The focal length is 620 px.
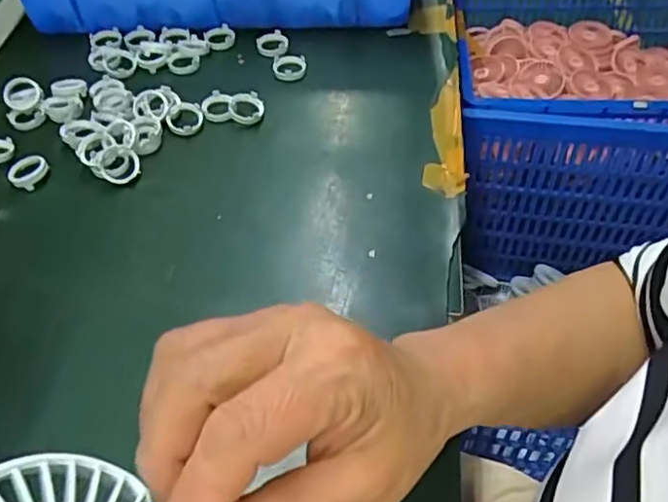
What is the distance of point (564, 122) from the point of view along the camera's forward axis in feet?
3.218

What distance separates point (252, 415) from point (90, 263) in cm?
26.0

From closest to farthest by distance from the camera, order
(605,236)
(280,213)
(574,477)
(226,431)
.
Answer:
(226,431) → (574,477) → (280,213) → (605,236)

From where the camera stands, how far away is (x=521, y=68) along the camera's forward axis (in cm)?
122.1

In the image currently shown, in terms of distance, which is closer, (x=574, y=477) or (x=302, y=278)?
(x=574, y=477)

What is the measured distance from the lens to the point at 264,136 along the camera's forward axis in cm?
47.3

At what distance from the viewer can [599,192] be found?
1070 millimetres

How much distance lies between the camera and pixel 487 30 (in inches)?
50.97

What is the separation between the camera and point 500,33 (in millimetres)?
1272

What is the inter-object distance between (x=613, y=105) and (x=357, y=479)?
97.9cm

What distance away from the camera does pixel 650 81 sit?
4.034ft

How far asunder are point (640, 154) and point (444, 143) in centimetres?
69.0

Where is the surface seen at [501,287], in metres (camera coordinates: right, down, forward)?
(0.322, 0.070, 1.190)

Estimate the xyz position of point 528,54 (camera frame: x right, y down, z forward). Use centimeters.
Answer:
(38.9, -39.2, 123.8)

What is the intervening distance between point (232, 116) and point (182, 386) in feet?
1.074

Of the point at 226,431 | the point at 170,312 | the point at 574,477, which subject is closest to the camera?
the point at 226,431

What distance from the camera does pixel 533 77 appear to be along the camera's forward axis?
121.4 cm

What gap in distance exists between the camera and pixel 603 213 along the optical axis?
1104 millimetres

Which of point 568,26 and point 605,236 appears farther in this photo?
point 568,26

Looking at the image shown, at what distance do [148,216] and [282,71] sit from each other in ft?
0.583

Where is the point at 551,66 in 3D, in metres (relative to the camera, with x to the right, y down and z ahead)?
(0.435, -0.368, 1.237)

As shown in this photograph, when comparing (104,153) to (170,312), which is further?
(104,153)

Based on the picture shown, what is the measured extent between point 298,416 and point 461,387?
0.090m
